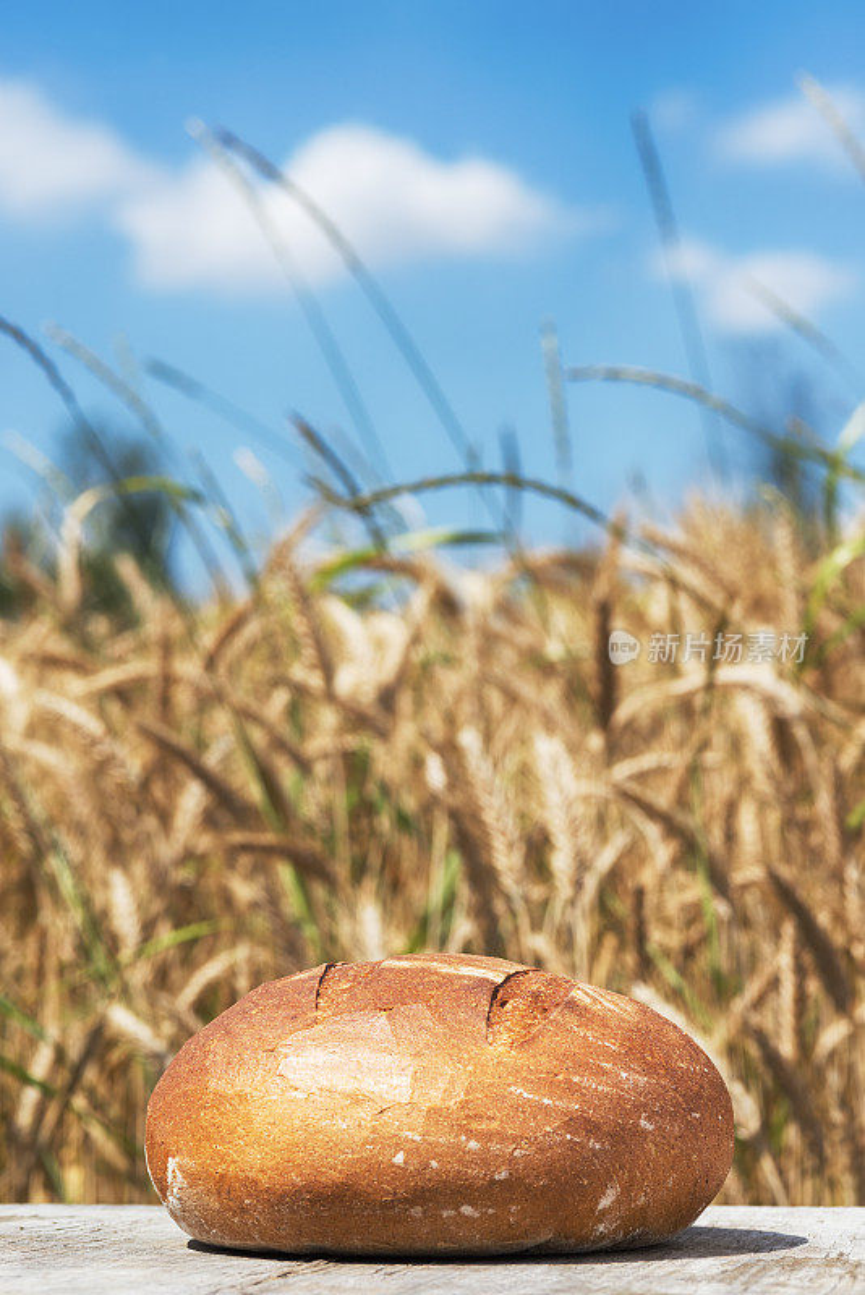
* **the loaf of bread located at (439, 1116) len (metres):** 0.240
